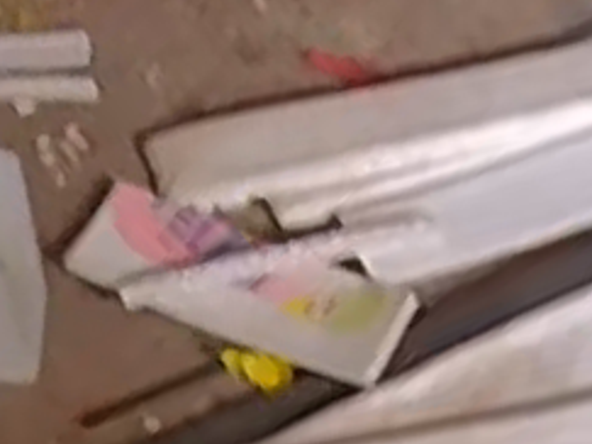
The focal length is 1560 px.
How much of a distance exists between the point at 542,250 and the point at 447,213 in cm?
8.1

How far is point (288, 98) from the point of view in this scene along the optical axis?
134.0 centimetres

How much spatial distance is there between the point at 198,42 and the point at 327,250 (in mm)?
242

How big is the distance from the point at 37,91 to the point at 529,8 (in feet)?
1.477

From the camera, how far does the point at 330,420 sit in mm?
1202

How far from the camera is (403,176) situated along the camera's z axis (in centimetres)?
130.8

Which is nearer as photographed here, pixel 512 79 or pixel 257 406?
pixel 257 406

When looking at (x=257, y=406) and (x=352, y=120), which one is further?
(x=352, y=120)

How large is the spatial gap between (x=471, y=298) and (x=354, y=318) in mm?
93

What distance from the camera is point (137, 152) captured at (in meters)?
1.326

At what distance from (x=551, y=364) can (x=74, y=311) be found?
0.376m

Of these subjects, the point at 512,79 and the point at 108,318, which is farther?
the point at 512,79

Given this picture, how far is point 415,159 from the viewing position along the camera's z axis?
51.76 inches

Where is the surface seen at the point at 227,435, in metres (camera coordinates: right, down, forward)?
(-0.052, 0.163, 1.199)

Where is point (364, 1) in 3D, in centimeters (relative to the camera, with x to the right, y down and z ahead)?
(6.0, -19.5, 140.1)

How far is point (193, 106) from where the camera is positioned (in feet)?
4.421

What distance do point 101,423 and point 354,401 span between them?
0.195m

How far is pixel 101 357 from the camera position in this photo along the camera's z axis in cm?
122.1

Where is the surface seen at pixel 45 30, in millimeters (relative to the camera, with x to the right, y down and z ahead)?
(-223, -171, 1380)

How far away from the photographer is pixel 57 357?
4.036 feet

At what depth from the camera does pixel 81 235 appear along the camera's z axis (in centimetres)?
128.9
